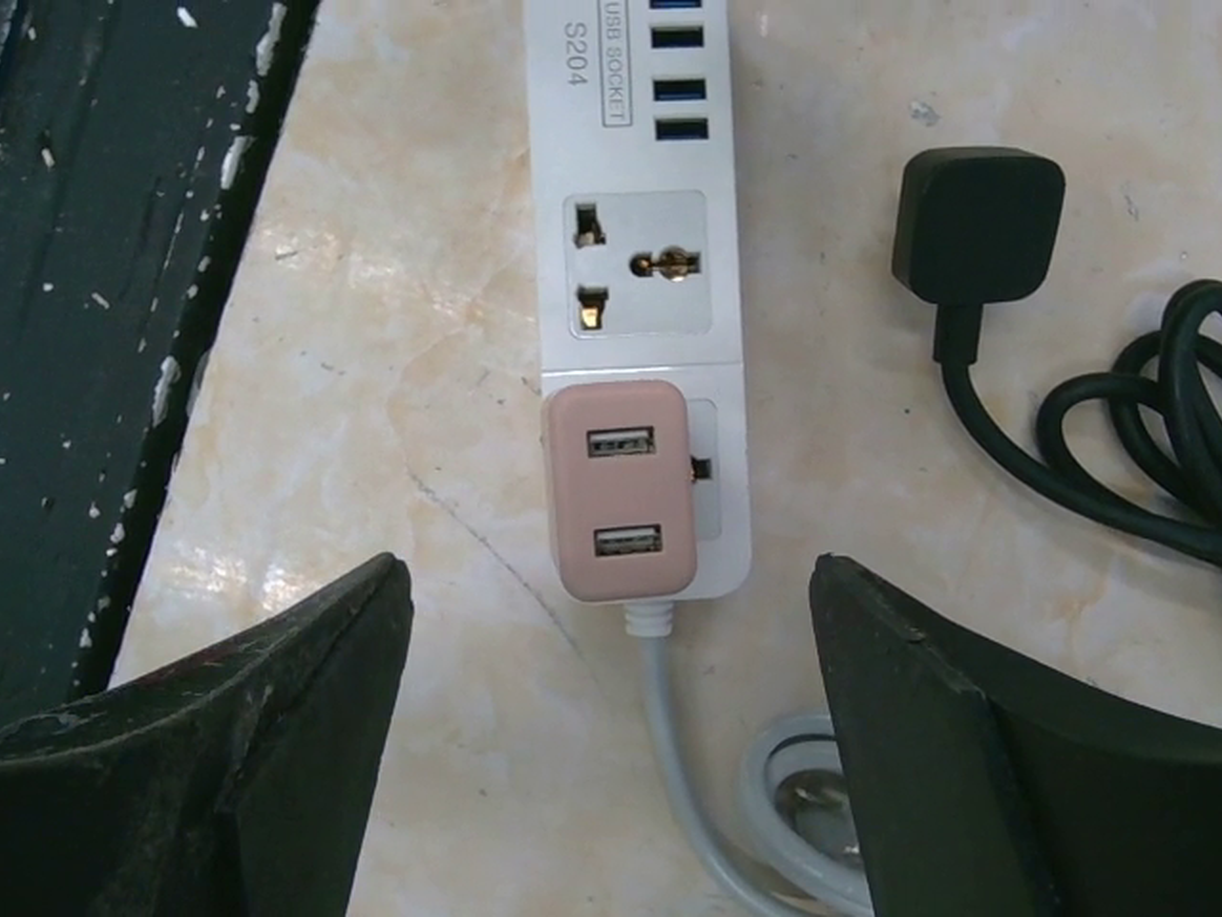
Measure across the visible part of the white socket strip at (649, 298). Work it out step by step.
True span ≈ 4.8 cm
Edges: (538, 303), (740, 294)
Span in the image = √((740 - 538)² + (303 - 294)²) = 202 px
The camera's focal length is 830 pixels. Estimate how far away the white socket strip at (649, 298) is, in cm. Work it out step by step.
Distance from the camera = focal length · true span / span in the image = 830 · 4.8 / 202 = 19.7 cm
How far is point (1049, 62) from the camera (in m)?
0.229
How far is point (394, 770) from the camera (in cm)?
22.8
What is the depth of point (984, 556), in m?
0.233
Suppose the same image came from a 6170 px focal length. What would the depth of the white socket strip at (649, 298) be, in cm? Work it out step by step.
Distance from the camera = focal length · true span / span in the image = 6170 · 4.8 / 202 = 146.6 cm
